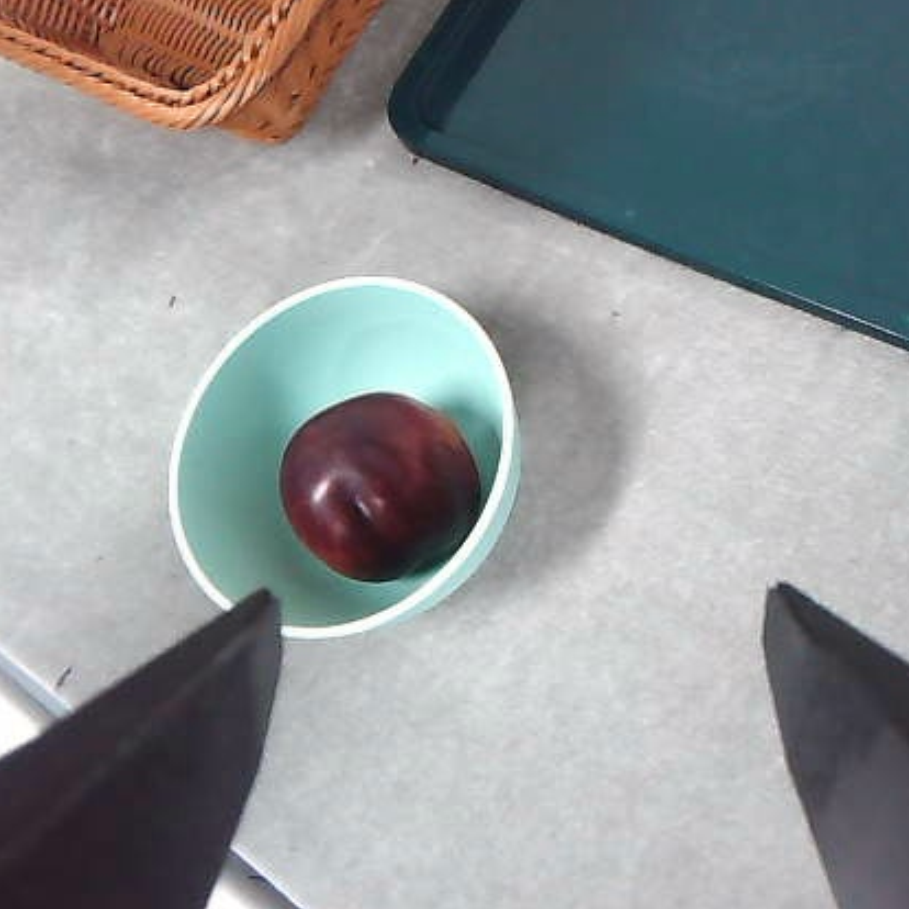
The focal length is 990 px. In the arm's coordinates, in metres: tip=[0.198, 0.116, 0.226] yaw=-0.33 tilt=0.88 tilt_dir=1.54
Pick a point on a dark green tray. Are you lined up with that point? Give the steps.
Dark green tray: pixel (789, 102)
Going straight down, the gripper lands at: (745, 772)
Offset right in the picture ≈ 0.041 m
Offset up in the picture ≈ 0.233 m
Picture right, in the arm's axes = (cos(yaw), sin(yaw)) = (cos(-0.33), sin(-0.33)) = (0.946, -0.324)
Picture up, in the arm's axes = (-sin(yaw), cos(yaw)) = (0.324, 0.946)
Move = offset right × picture right + offset up × picture up = 0.041 × (0.946, -0.324) + 0.233 × (0.324, 0.946) = (0.114, 0.207) m
Goal = tip + move = (0.198, 0.116) + (0.114, 0.207) = (0.312, 0.323) m
Length of the move = √(0.114² + 0.207²) = 0.236 m
Lined up (within 0.02 m)? 0.236 ≥ 0.02, so no
